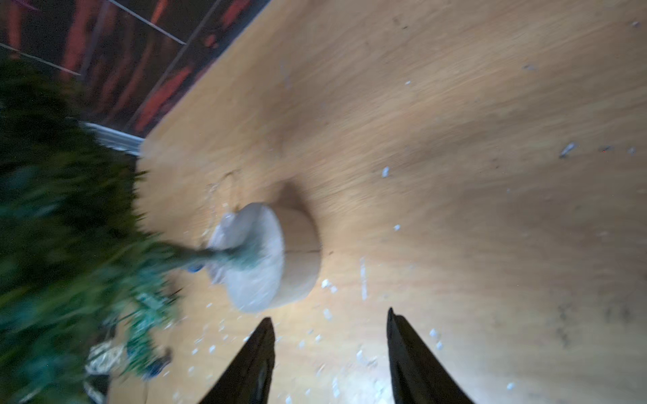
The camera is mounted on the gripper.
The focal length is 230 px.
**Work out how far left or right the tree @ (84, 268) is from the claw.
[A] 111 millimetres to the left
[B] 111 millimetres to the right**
[A]

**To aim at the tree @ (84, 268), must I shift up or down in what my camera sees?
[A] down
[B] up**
[B]

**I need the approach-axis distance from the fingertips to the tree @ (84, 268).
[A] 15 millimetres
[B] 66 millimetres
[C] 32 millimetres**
[A]

